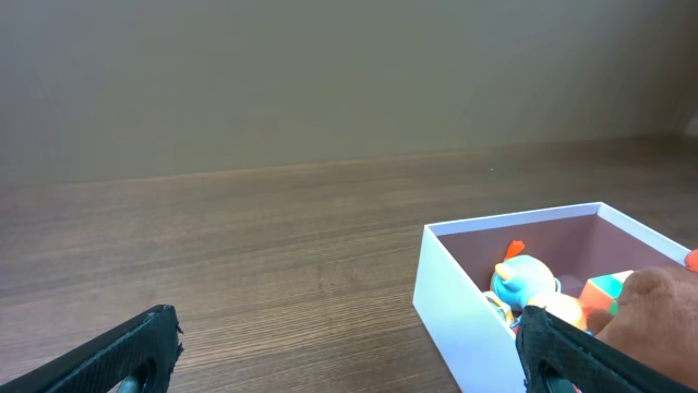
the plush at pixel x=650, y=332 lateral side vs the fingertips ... right
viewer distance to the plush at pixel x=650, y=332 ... 21.3cm
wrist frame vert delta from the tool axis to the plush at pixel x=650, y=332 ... down by 9.5cm
